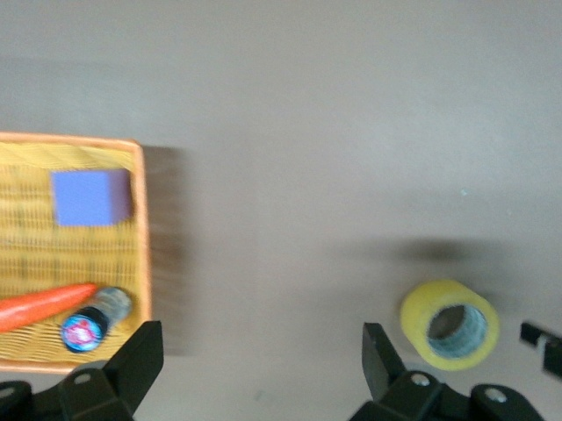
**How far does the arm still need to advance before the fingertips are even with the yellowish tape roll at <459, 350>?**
Approximately 25.7 cm

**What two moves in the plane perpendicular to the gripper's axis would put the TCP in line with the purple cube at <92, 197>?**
Left: 20.1 cm; up: 6.2 cm

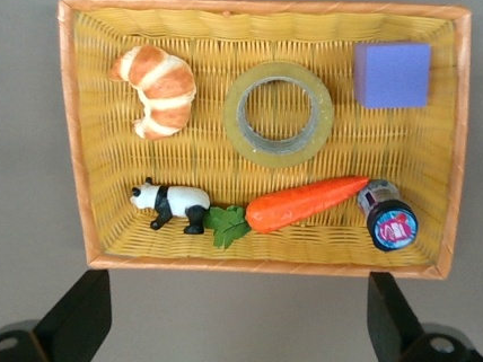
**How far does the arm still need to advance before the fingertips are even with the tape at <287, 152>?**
Approximately 29.6 cm

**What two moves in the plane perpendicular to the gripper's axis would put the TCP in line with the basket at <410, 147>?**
Right: 17.3 cm; up: 1.6 cm

